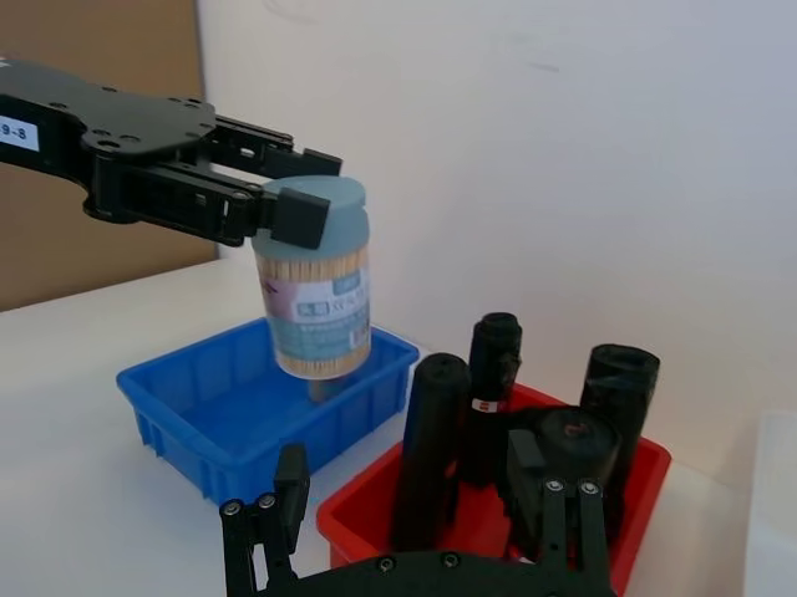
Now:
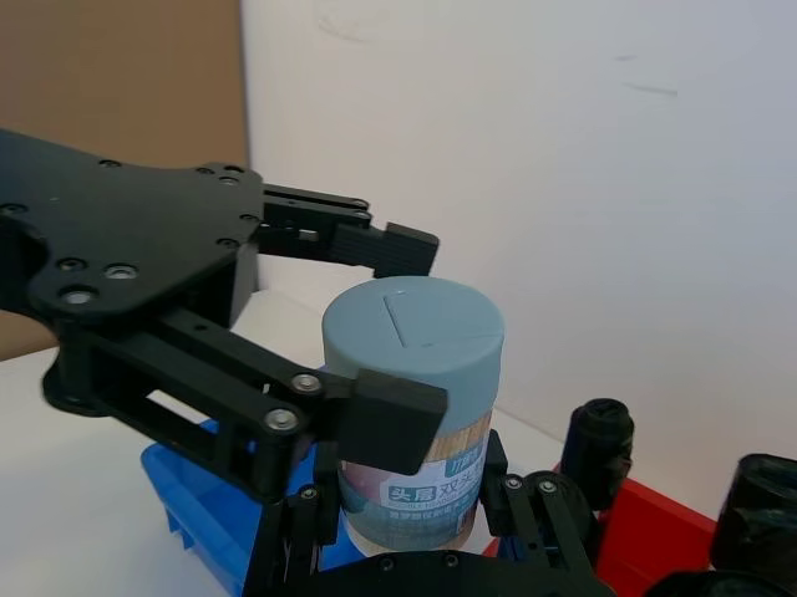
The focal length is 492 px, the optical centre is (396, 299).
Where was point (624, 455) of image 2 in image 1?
[513, 353]
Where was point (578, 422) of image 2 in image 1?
[479, 330]
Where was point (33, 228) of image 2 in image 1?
[75, 114]
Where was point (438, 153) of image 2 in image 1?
[379, 123]
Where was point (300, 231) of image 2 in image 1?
[241, 150]
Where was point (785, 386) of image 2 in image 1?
[651, 309]
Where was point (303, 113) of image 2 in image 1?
[257, 88]
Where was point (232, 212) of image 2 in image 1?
[194, 121]
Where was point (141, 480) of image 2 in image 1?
[113, 408]
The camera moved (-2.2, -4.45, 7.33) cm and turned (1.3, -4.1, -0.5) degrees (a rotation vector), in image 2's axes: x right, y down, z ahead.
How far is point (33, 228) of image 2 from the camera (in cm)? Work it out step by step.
In image 1: (75, 114)
Lens distortion: small
Without the rotation = (75, 114) rotated by (-1.3, 4.1, 0.5) degrees = (127, 132)
Shift in y = 132 - 228 = -96 px
Pixels from centre = 132 - 299 = -167 px
Depth = (focal length * move down - pixels from centre * move ahead) / shift = (492 * (-4.45) - (-167) * 7.33) / (-96) = (-2189.4 - (-1224.11)) / (-96) = -965.29 / (-96) = 10.1 cm
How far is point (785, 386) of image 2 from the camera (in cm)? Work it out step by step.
In image 1: (651, 309)
Lens distortion: small
Without the rotation = (651, 309) rotated by (-1.3, 4.1, 0.5) degrees = (698, 323)
Shift in x = 698 - 785 = -87 px
Pixels from centre = 698 - 396 = 302 px
Depth = (focal length * move right - pixels from centre * move ahead) / shift = (492 * (-2.2) - 302 * 7.33) / (-87) = (-1082.4 - 2213.66) / (-87) = -3296.06 / (-87) = 37.9 cm
